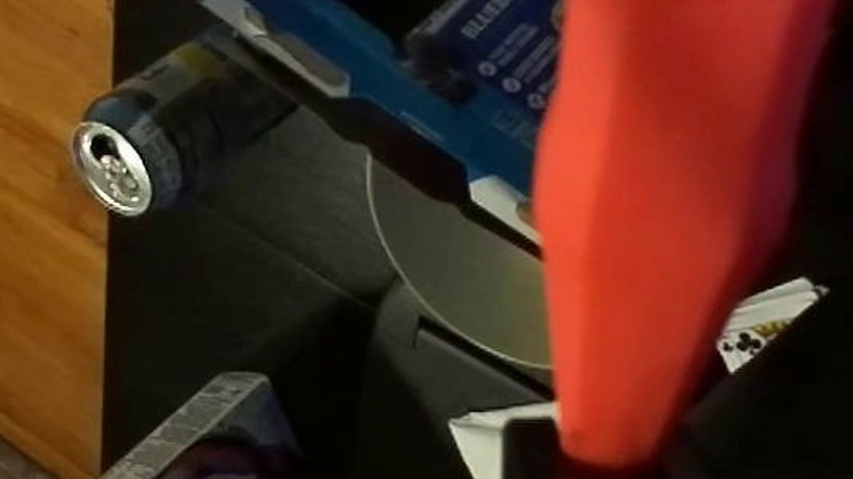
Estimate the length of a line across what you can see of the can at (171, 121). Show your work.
Real span ≈ 6.3 cm
Edges: (136, 75), (208, 169)
Span in pixels = sqrt((208 - 136)^2 + (169 - 75)^2) = 118 px
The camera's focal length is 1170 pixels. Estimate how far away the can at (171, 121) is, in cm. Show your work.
Depth = focal length * real span / span in pixels = 1170 * 6.3 / 118 = 62.5 cm
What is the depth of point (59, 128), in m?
2.336
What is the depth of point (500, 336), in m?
0.666
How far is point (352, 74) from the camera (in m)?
0.450
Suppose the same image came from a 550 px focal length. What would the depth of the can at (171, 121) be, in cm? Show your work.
Depth = focal length * real span / span in pixels = 550 * 6.3 / 118 = 29.4 cm
